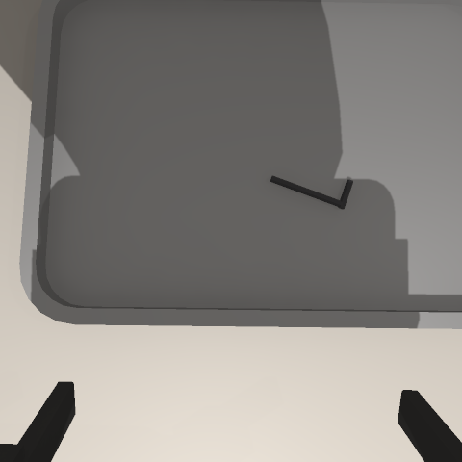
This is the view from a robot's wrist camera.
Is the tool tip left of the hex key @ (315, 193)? Yes
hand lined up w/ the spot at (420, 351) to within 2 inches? No
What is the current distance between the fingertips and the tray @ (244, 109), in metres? It's 0.126 metres.
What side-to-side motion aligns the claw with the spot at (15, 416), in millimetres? It's 92 millimetres to the left.
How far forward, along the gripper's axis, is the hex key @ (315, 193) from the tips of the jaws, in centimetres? 6.2 centimetres more.
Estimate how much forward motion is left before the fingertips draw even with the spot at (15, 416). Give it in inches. Approximately 1.3 inches.
